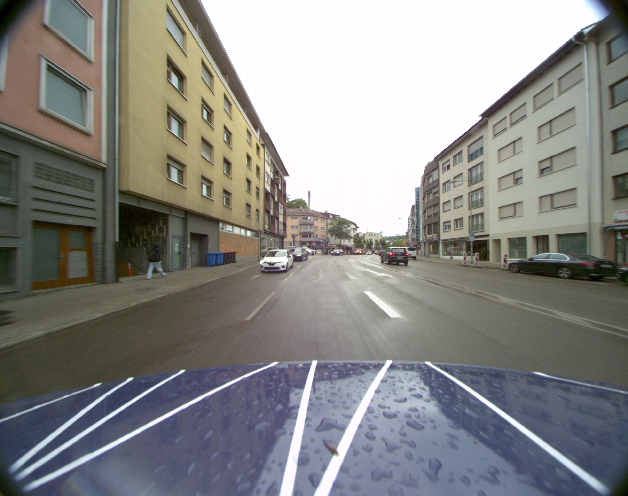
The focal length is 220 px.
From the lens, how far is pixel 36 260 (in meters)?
7.22

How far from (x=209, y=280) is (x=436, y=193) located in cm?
3662

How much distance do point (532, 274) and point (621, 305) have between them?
8.45 m

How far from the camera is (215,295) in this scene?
8.14 metres

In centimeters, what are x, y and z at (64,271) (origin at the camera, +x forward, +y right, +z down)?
(795, -904, 74)

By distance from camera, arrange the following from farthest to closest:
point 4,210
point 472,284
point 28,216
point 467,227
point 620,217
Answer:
point 467,227, point 620,217, point 472,284, point 28,216, point 4,210

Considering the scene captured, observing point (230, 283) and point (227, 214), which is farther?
point (227, 214)

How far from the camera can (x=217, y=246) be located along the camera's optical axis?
1834 centimetres

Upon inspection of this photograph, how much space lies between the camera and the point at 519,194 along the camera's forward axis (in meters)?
20.3

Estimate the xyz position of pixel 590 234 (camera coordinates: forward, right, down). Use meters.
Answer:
(14.97, 18.71, -1.11)

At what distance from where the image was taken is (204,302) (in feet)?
23.4

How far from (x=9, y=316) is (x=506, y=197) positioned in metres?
31.8

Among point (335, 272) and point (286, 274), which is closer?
point (286, 274)

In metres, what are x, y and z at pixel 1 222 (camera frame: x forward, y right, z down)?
(6.29, -8.96, -0.79)

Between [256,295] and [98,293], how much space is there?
5.90m

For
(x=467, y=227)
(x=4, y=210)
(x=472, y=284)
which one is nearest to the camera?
(x=4, y=210)

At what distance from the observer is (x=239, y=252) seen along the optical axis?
901 inches

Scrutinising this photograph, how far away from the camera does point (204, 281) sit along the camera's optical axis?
1118cm

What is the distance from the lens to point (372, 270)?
15.4 metres

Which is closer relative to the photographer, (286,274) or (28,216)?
(28,216)

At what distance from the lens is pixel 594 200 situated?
14.8 meters

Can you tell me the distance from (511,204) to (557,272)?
11819 millimetres

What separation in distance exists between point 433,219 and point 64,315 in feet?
132
